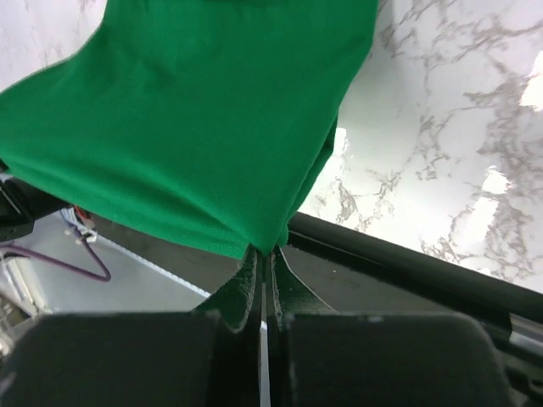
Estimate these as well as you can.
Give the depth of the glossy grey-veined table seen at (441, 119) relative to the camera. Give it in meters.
around 0.199 m
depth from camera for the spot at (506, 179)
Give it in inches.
around 7.6 in
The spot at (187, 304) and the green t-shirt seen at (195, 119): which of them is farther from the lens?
the spot at (187, 304)
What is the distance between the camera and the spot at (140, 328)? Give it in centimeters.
around 3.3 cm
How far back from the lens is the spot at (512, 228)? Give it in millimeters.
around 204 mm
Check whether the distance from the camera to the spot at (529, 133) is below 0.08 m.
no
